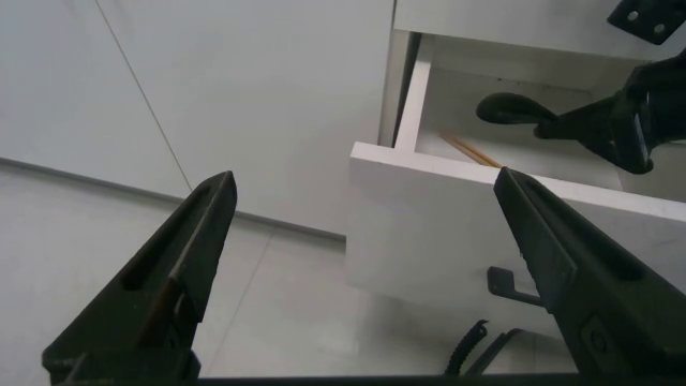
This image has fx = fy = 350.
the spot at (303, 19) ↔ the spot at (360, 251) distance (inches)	10.7
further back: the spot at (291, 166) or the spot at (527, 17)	spot at (291, 166)
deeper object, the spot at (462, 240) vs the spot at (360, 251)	spot at (360, 251)
